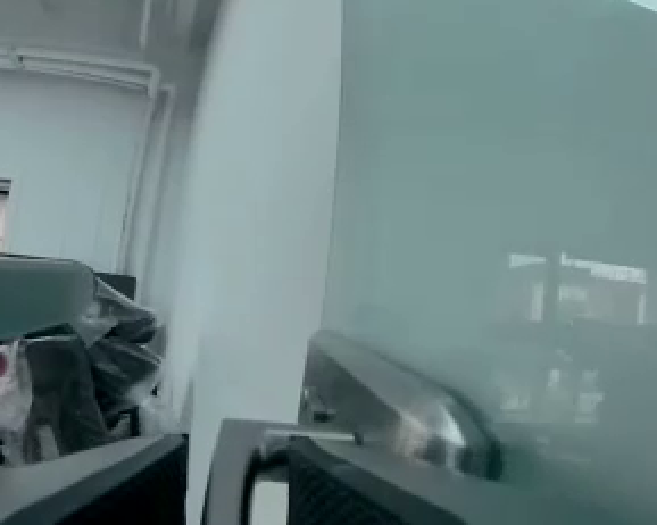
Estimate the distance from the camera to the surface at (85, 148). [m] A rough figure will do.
Roughly 2.7 m.

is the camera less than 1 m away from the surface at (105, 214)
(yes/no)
No.

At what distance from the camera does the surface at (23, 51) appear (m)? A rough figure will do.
Roughly 2.1 m.

